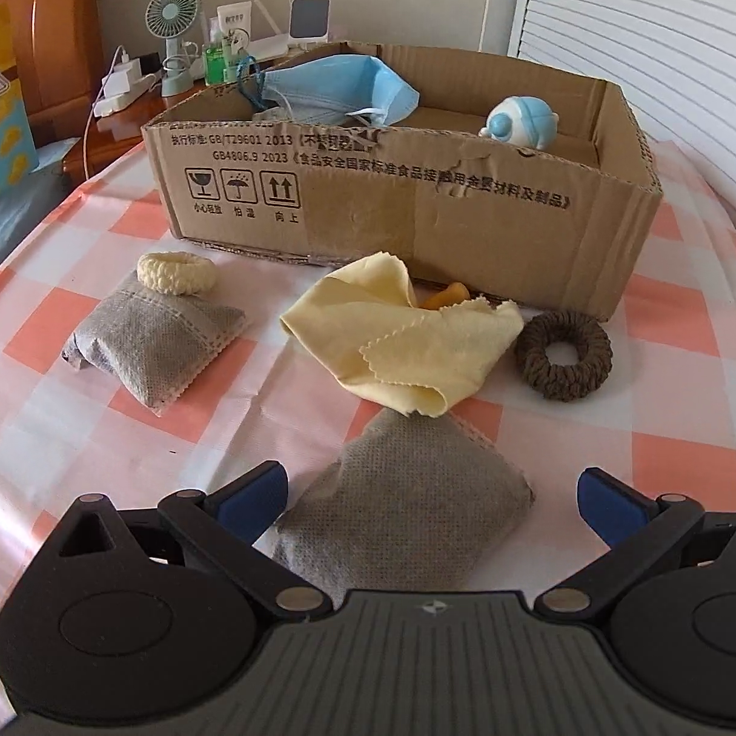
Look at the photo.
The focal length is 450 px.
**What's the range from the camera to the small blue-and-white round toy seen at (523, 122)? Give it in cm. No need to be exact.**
I'd say 27 centimeters.

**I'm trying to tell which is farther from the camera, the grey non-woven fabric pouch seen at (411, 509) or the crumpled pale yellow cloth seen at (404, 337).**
That's the crumpled pale yellow cloth.

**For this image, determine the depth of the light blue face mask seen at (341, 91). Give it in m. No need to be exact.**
Looks like 0.30 meters.

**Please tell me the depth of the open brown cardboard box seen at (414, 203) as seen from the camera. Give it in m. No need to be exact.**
Looks like 0.18 meters.

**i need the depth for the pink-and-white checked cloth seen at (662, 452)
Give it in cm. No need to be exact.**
17 centimeters, roughly.

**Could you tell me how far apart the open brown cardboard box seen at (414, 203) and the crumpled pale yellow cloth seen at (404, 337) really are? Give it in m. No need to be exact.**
approx 0.06 meters

